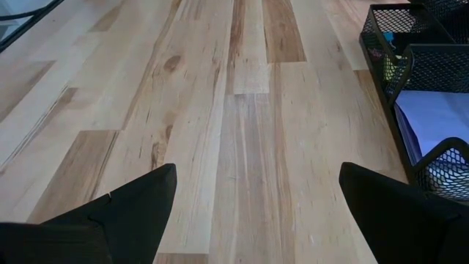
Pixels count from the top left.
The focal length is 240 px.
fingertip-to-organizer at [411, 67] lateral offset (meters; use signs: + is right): 0.116
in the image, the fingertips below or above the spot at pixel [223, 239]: above
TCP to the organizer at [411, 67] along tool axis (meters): 0.084
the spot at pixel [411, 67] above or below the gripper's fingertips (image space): above
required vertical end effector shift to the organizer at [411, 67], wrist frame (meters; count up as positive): 0.040
